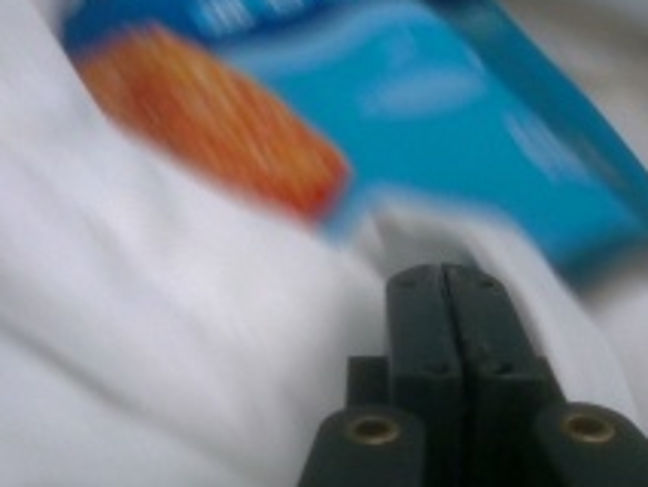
Does point (x=162, y=22) lie farther from the camera than point (x=485, y=348)?
yes
Let me check the distance from the packet at (x=418, y=92) to point (x=509, y=101). (in millimetres) Digits only.
22
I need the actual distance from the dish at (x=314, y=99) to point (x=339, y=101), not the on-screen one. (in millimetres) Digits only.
not in view
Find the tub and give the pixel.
tub not found
